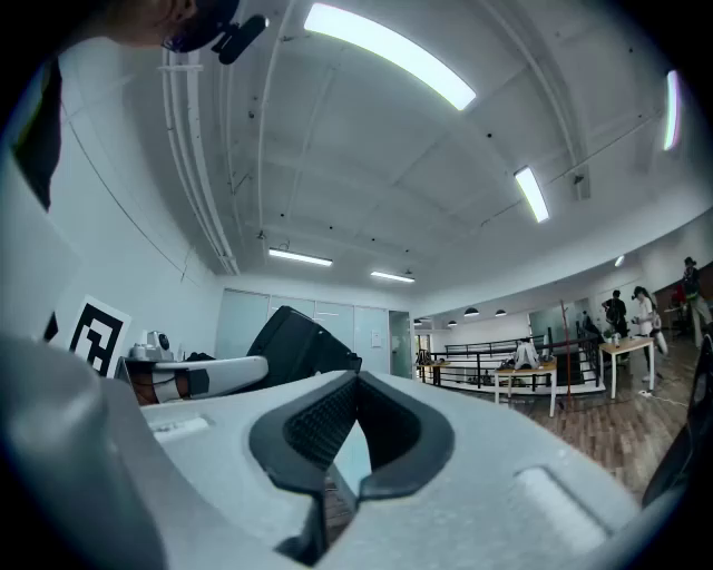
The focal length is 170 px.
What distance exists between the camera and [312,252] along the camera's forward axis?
4.231 metres

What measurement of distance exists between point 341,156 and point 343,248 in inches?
90.52

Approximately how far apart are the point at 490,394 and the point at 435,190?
4331 millimetres

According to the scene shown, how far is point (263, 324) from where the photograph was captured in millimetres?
3420

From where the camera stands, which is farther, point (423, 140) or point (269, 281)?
point (269, 281)

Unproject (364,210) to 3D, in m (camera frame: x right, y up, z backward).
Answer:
(0.127, 1.485, -3.104)

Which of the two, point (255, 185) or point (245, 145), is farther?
point (255, 185)

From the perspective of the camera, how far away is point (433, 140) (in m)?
1.697

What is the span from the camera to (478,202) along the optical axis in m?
2.587

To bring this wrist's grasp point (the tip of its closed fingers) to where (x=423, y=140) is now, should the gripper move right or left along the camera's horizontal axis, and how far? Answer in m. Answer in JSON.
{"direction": "right", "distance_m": 0.872}

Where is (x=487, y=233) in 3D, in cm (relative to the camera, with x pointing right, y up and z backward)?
(323.0, 135.5, -351.0)

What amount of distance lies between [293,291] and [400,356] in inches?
150.63

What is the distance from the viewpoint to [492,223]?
3070 millimetres

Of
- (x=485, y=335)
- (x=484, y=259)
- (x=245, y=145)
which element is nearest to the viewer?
(x=245, y=145)

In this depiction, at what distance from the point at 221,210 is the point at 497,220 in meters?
5.886

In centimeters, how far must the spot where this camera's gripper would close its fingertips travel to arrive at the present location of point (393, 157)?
274.5

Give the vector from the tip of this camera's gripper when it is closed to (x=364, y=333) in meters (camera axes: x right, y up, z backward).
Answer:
(0.183, -1.199, -4.349)

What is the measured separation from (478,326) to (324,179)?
764.2 centimetres

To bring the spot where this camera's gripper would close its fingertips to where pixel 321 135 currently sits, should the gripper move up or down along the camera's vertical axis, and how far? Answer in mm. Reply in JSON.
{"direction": "up", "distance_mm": 2031}

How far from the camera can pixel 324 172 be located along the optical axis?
7.461ft

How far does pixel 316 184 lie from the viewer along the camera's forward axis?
2.498 meters

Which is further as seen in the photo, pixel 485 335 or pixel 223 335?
pixel 485 335

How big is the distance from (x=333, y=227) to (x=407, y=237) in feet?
5.758

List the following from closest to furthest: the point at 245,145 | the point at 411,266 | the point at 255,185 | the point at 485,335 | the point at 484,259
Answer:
1. the point at 245,145
2. the point at 255,185
3. the point at 484,259
4. the point at 411,266
5. the point at 485,335

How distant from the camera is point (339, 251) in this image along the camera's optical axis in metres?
4.231

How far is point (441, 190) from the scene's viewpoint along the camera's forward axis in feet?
8.195

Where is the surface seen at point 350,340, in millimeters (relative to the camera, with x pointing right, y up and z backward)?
(-205, -1365, -4221)
